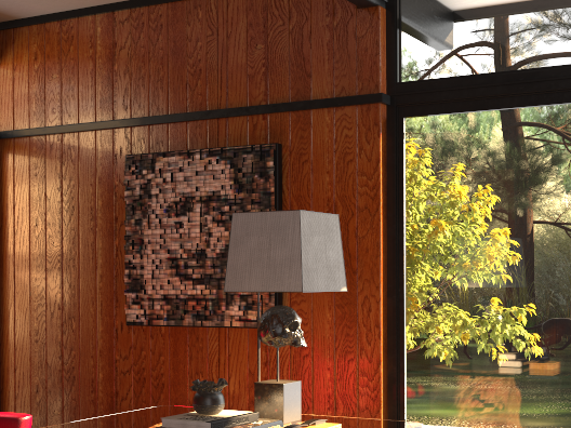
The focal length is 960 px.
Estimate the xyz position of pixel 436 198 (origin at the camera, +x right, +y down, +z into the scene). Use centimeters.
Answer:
(67, -7, 425)

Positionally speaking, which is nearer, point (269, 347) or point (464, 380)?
point (464, 380)

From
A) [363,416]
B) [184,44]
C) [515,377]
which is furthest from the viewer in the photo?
[184,44]

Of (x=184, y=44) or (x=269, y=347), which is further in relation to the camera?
(x=184, y=44)

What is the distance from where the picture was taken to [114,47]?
5.17 m

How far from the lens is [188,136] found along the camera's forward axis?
4884mm

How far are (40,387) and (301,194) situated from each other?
75.6 inches

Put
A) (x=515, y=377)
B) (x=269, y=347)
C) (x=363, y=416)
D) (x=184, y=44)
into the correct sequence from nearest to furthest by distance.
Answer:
1. (x=515, y=377)
2. (x=363, y=416)
3. (x=269, y=347)
4. (x=184, y=44)

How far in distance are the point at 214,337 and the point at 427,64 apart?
167 cm

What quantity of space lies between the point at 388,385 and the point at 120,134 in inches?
76.8

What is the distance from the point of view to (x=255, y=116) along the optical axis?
4682mm

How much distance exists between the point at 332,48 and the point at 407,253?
1.01 m

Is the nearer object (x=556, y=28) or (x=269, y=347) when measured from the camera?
(x=556, y=28)

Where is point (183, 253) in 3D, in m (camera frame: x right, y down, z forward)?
(-0.50, 0.20, 4.78)

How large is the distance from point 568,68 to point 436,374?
1435mm

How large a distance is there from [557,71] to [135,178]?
217 centimetres

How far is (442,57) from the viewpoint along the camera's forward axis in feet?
14.0

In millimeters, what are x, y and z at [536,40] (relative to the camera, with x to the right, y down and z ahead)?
(1066, -737, 4052)

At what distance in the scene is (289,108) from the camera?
15.0 ft

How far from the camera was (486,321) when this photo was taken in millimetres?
4090

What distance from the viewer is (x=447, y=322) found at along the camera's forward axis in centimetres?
418

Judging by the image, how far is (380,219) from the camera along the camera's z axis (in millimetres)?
4299

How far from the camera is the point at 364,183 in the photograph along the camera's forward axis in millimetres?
4350
